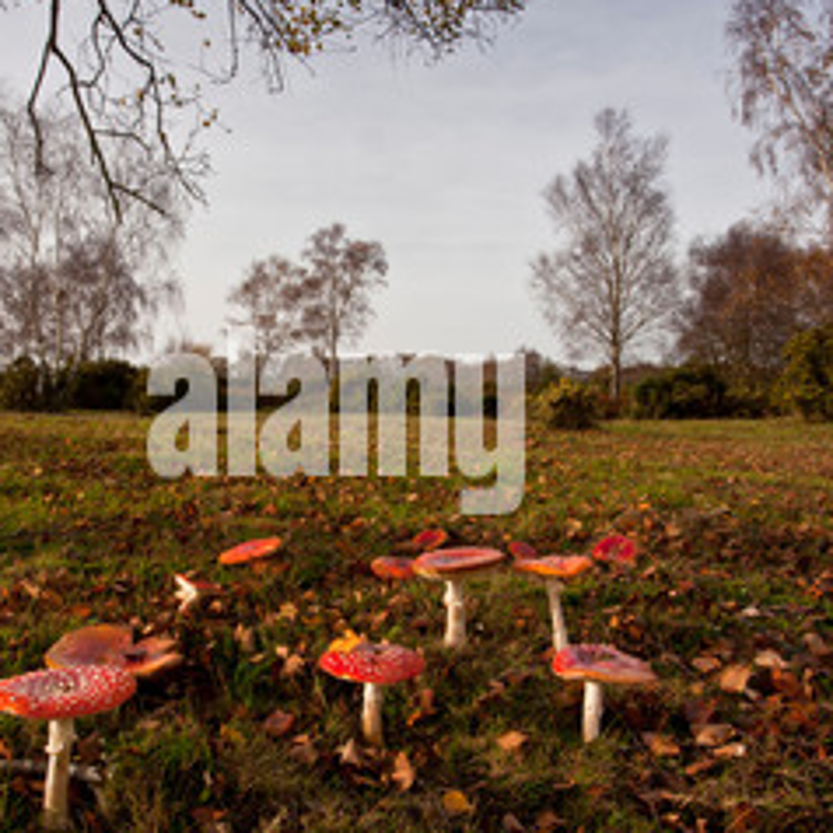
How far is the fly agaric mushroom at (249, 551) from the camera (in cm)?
317.0
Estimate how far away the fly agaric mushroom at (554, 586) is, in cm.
254.7
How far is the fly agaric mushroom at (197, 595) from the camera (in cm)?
325.4
